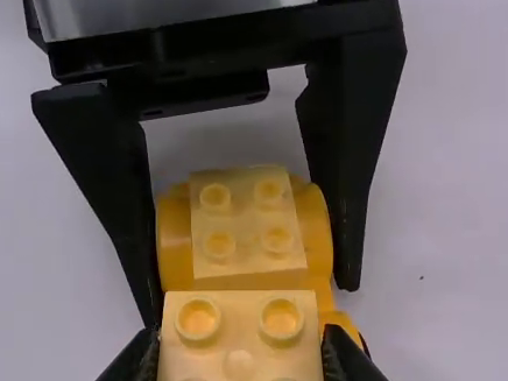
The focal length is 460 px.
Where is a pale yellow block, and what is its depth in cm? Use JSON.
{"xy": [244, 214], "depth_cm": 13.0}
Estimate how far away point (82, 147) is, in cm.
11.9
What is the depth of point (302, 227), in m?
0.130
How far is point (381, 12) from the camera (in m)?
0.118
